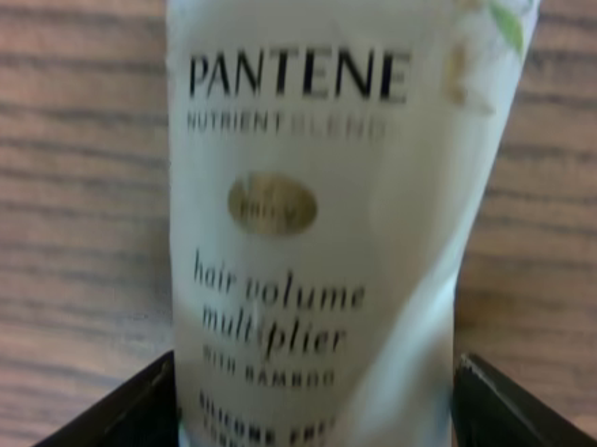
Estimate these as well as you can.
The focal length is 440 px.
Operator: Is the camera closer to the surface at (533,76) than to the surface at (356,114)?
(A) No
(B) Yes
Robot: A
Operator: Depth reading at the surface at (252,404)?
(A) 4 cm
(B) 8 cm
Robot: B
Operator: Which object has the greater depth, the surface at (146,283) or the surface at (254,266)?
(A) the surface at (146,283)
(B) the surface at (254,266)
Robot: A
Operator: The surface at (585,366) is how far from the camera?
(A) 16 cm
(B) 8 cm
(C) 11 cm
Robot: C
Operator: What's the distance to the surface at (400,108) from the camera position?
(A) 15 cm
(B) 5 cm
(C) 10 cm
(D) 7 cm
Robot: D
